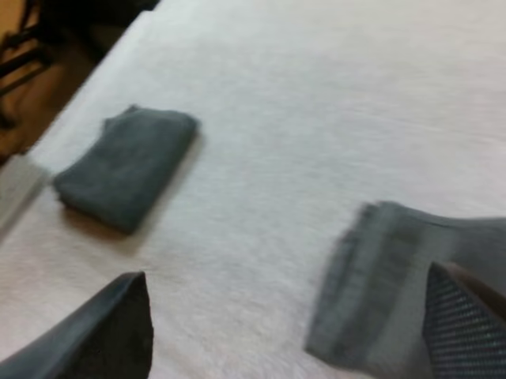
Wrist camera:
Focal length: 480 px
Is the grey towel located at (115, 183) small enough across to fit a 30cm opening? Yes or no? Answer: yes
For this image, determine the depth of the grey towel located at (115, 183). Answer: 57.1cm
